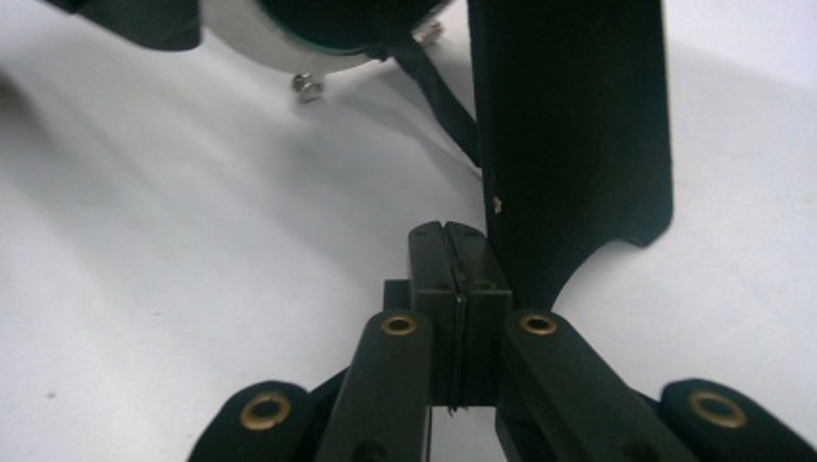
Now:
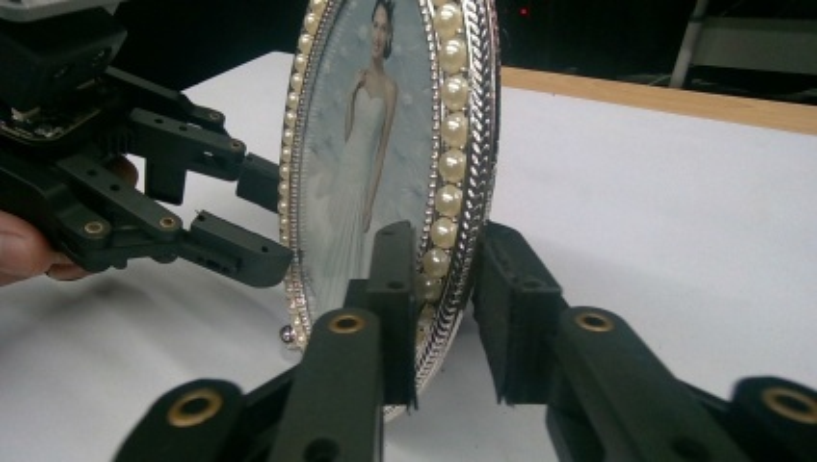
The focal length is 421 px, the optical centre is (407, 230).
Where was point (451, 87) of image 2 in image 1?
out of view
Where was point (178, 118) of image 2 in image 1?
moved
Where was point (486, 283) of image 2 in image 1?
on the gripper
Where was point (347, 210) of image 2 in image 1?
out of view
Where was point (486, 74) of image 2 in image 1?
out of view
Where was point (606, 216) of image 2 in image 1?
[742, 33]
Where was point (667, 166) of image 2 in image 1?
out of view
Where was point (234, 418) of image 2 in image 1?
on the gripper
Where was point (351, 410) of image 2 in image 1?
on the gripper
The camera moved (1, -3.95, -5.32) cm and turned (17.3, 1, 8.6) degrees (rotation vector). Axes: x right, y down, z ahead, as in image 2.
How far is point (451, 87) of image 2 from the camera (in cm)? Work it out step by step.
Match in image 1: out of view, so can't triangulate
Depth ≈ 8.8 cm
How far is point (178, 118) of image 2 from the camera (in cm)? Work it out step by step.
Match in image 1: it moved, so can't triangulate
Depth ≈ 20.7 cm
